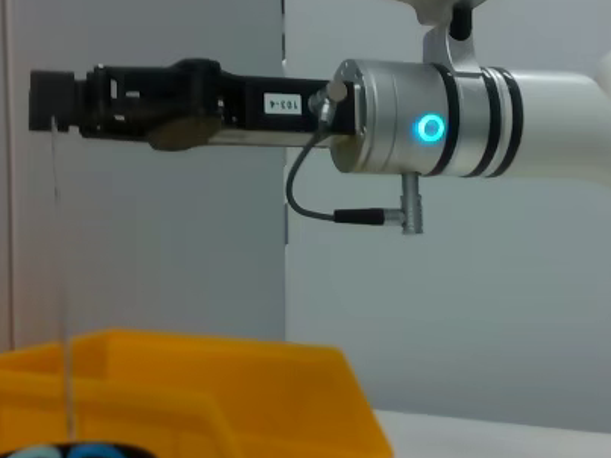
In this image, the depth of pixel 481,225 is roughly 944 millimeters.
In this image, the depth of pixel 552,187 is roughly 932 millimeters.
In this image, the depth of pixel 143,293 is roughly 738 millimeters.
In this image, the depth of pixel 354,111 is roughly 497 millimeters.
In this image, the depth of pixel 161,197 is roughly 762 millimeters.
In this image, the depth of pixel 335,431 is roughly 564 millimeters.
